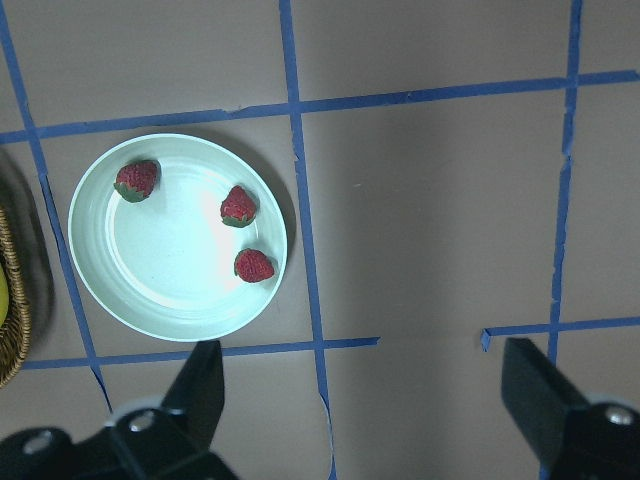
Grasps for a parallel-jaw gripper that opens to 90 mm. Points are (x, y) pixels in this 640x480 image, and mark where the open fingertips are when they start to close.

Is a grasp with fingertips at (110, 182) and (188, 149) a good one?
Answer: No

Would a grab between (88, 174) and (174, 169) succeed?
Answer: No

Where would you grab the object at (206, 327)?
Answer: [[134, 121], [162, 208]]

